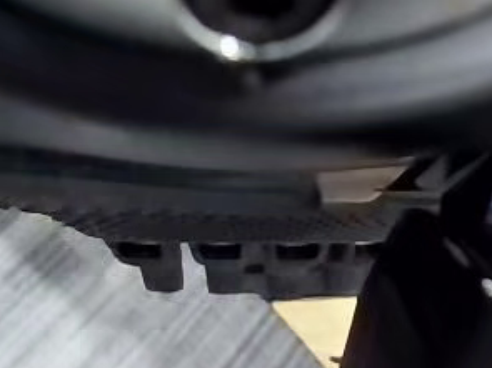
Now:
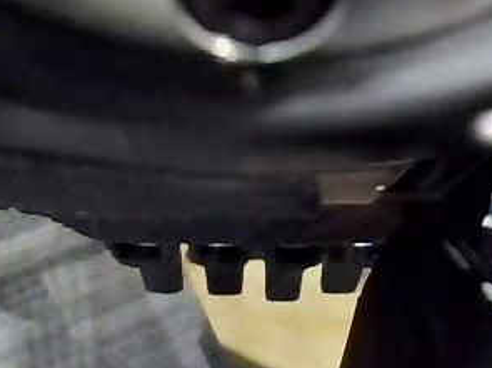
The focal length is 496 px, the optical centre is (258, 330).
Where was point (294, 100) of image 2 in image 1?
moved
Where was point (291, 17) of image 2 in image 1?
on the gripper
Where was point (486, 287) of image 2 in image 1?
on the gripper
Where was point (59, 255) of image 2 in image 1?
hidden
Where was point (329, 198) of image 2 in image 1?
on the gripper
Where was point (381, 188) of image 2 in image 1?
on the gripper
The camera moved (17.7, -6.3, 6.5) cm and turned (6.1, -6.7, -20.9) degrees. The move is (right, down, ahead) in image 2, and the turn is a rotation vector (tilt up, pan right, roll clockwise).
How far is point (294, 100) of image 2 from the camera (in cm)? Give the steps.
Same point in image 1: it moved, so can't triangulate
Estimated depth ≈ 4.7 cm
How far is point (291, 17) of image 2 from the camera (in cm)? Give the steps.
Same point in image 1: it moves with the camera, so can't triangulate
Estimated depth ≈ 4.4 cm
